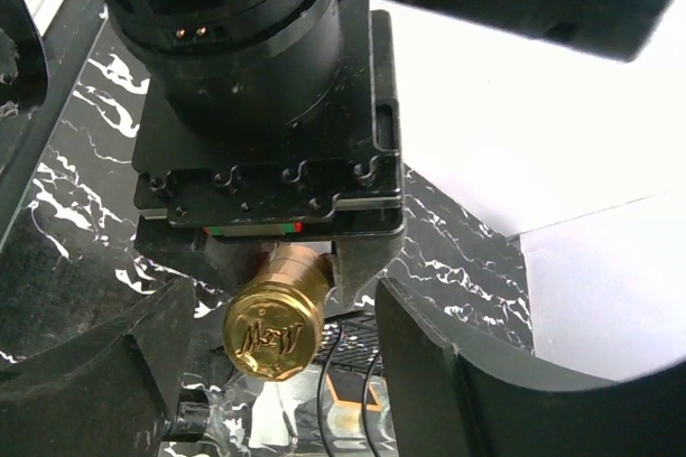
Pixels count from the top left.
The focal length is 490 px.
What's the distance to the gold cap at (274, 313) from the camera position?
Options: 14.0 cm | 6.6 cm
14.0 cm
